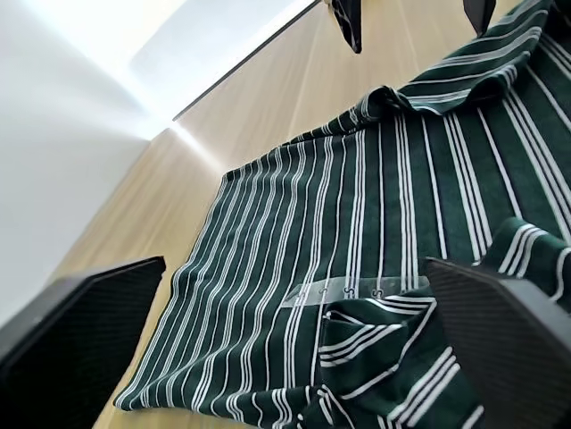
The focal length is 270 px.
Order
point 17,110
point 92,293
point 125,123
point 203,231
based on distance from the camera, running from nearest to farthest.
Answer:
point 92,293 < point 203,231 < point 17,110 < point 125,123

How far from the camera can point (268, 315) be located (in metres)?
0.201

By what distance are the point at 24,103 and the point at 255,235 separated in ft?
2.610

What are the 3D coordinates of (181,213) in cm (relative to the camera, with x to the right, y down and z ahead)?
(-17.4, -3.2, 43.1)

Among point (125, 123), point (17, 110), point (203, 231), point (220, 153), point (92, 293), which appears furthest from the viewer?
point (125, 123)

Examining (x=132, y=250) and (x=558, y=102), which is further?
(x=132, y=250)

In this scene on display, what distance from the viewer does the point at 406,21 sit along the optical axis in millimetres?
359

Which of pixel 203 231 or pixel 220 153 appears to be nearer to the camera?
pixel 203 231

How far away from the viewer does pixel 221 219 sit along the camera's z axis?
13.39 inches

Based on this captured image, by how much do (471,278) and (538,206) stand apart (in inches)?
4.46

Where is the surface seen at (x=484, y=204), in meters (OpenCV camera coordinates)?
(0.113, -0.017, 0.157)

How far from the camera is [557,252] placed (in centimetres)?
11.0

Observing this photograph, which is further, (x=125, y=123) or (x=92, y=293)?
(x=125, y=123)

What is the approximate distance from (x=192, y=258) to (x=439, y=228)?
0.265 meters

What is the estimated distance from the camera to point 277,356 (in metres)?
0.173

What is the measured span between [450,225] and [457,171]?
0.143 feet

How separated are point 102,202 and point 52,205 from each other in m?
0.112

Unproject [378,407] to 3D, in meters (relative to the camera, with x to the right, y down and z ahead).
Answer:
(0.041, 0.080, 0.125)

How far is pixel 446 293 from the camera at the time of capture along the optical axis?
7.9 centimetres

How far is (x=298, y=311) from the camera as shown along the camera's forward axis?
0.605 ft

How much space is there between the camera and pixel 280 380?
0.163 m

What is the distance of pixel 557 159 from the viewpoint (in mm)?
146

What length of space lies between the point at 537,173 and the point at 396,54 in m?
0.251
